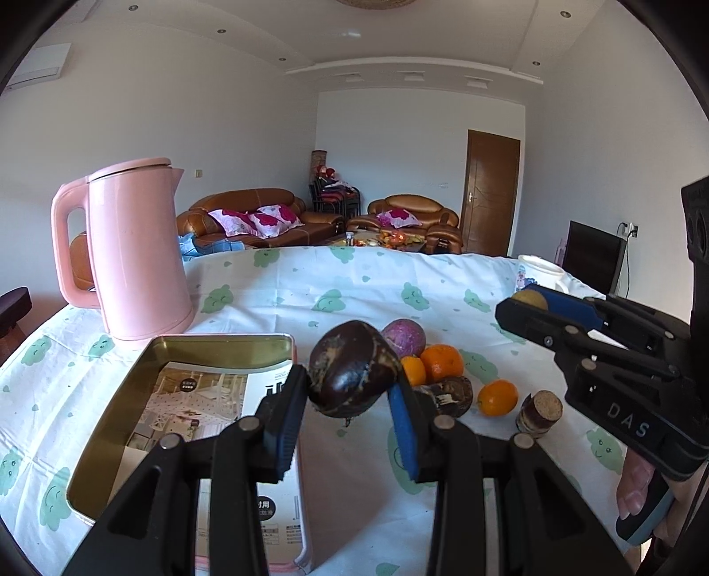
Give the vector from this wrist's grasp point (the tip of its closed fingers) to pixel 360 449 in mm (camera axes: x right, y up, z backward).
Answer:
(11, -77, -55)

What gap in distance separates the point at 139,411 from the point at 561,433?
0.397m

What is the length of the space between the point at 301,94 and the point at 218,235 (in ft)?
10.136

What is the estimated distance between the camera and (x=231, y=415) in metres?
0.204

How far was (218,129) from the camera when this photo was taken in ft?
7.638

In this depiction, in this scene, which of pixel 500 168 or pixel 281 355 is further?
pixel 500 168

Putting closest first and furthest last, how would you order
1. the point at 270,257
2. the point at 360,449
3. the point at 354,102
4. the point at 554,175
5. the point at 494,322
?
the point at 360,449, the point at 494,322, the point at 270,257, the point at 554,175, the point at 354,102

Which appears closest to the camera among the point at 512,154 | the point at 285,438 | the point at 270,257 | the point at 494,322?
the point at 285,438

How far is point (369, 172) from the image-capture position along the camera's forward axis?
408.4 cm

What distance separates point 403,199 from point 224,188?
2474mm

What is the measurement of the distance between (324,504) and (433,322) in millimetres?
294

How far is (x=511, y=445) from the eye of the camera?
6.2 cm

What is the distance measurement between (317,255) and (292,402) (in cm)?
39.1

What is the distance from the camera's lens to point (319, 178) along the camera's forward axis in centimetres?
397.1

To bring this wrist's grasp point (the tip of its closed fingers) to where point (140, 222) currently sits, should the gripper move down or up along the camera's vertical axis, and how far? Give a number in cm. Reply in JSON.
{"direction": "up", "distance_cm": 12.7}

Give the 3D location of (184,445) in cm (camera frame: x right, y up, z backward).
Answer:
(-5.0, -4.3, -6.4)

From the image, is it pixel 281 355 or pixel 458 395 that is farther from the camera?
pixel 281 355

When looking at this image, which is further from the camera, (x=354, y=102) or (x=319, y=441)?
(x=354, y=102)

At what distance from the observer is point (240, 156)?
2.782 m

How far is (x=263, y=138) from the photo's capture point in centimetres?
303.8

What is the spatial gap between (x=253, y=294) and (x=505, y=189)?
443.0 centimetres

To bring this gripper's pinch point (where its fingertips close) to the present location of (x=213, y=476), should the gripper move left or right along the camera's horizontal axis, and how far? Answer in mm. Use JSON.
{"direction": "left", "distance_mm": 33}

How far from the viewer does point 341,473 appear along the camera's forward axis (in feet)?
0.543

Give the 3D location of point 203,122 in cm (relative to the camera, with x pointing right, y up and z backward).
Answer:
(-153.1, 192.6, -210.6)

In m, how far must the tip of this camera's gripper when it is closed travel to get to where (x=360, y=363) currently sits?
0.034

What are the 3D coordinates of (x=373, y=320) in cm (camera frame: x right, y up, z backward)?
(3.7, -2.4, -37.1)

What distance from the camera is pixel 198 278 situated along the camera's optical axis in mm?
402
